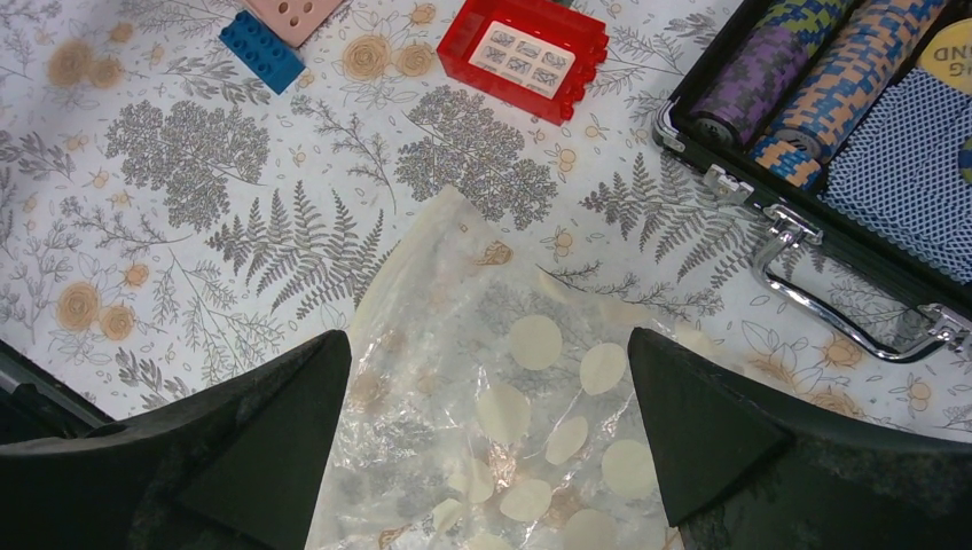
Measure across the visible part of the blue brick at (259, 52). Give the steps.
Actual span ≈ 3.2 cm
Edge pixels: (247, 65), (276, 36)
Apparent span = sqrt((276 - 247)^2 + (65 - 36)^2) = 41 px
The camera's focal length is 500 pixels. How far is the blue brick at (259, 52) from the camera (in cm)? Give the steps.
Distance from the camera = focal length * actual span / apparent span = 500 * 3.2 / 41 = 39.0 cm
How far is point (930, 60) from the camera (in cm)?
29.0
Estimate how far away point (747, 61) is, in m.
0.291
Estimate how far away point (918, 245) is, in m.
0.277
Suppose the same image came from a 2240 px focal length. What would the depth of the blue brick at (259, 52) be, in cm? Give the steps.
Distance from the camera = focal length * actual span / apparent span = 2240 * 3.2 / 41 = 174.8 cm
